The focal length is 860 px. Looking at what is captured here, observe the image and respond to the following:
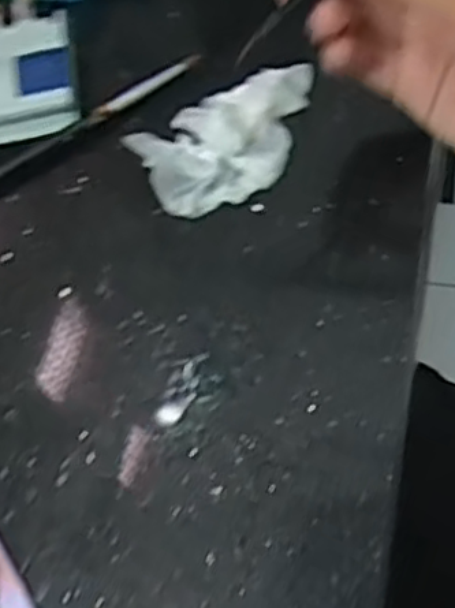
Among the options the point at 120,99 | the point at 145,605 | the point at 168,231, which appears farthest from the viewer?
the point at 120,99

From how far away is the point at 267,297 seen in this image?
0.33 metres

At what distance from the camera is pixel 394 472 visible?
28.2 cm

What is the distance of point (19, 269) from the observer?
0.35 metres

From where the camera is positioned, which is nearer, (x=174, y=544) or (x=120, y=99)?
(x=174, y=544)

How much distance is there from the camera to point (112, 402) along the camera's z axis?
0.32 metres

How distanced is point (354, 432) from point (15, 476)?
4.68 inches

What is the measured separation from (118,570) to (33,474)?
0.159 feet

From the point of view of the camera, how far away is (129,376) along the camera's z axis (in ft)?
1.05

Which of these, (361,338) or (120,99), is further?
(120,99)

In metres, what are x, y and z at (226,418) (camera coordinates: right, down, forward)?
(0.000, 0.040, 0.303)

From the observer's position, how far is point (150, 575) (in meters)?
0.28

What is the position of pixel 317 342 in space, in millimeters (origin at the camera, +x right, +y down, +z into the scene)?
(33, 14, 315)

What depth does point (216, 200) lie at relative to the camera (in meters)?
0.35

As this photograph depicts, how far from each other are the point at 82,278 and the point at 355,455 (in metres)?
0.13

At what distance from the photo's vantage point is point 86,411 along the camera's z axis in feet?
1.03

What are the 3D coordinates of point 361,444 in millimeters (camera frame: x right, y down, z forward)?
(46, 48, 290)

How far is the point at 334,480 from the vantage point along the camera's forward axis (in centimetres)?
28.5

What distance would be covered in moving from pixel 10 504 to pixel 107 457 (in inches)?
1.41

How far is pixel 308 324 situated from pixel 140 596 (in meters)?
0.11

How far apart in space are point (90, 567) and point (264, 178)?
0.17m

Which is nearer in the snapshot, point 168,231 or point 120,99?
point 168,231

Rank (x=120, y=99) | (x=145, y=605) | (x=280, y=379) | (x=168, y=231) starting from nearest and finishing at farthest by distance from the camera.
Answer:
(x=145, y=605)
(x=280, y=379)
(x=168, y=231)
(x=120, y=99)
